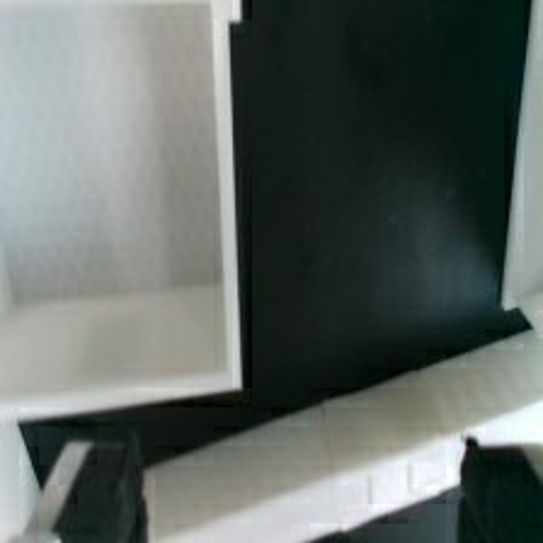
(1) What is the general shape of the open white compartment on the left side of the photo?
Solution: Roughly rectangular
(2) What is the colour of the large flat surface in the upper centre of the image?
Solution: The large flat surface is black.
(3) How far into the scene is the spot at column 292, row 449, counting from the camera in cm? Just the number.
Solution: 19.7
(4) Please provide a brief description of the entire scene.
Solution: The view shows an open white compartment on the left beside a large dark surface, with a pale strip running diagonally across the lower part of the image. Another white object is partly visible at the right edge. Dark gripper parts appear in the two lower corners.
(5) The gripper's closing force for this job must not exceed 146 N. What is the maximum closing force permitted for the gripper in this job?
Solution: 146 N
